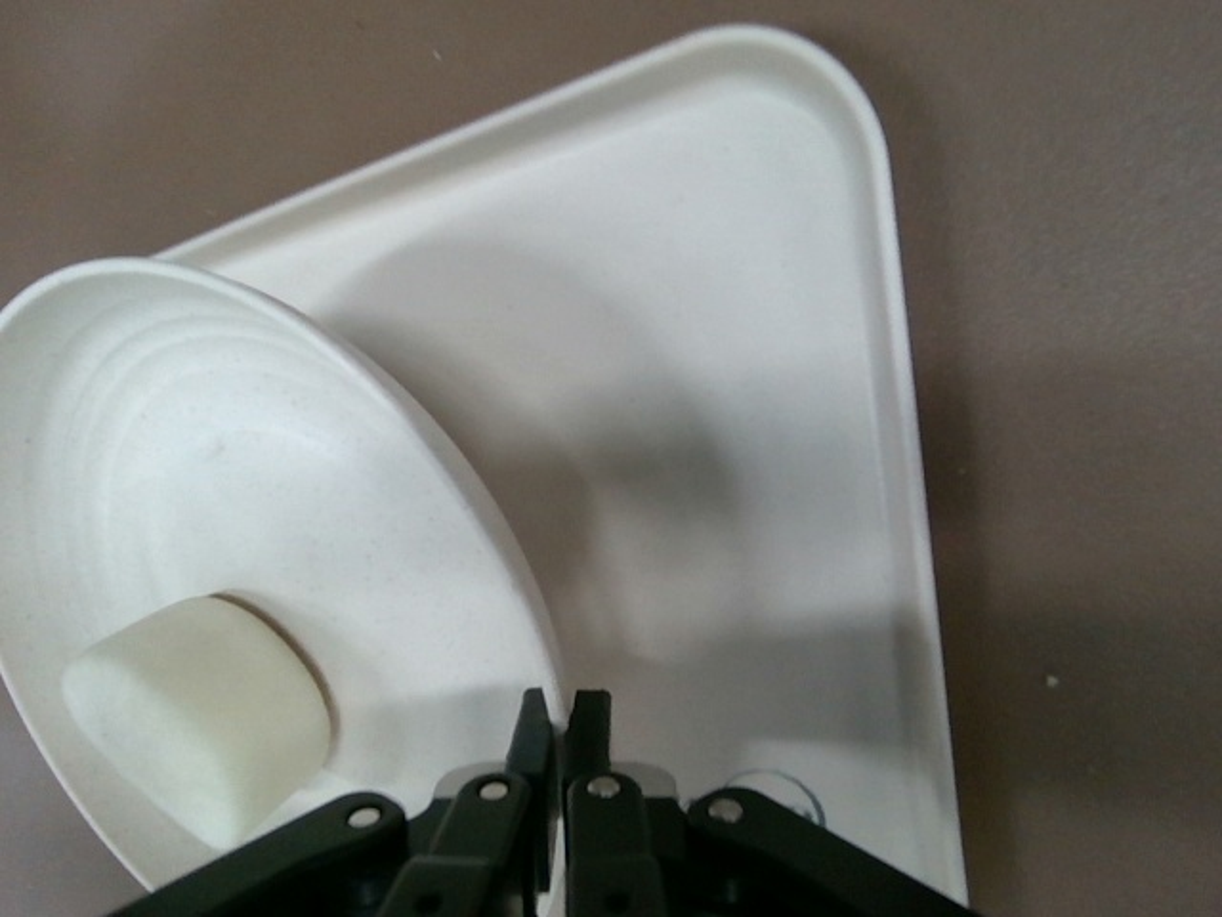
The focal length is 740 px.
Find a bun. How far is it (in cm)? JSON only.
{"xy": [201, 713], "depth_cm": 18.3}
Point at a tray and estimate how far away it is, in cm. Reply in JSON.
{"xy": [764, 383], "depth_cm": 15.3}
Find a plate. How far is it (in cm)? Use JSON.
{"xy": [231, 497], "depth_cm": 19.7}
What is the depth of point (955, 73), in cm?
13.4
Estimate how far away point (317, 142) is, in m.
0.21
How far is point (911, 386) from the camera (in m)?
0.14
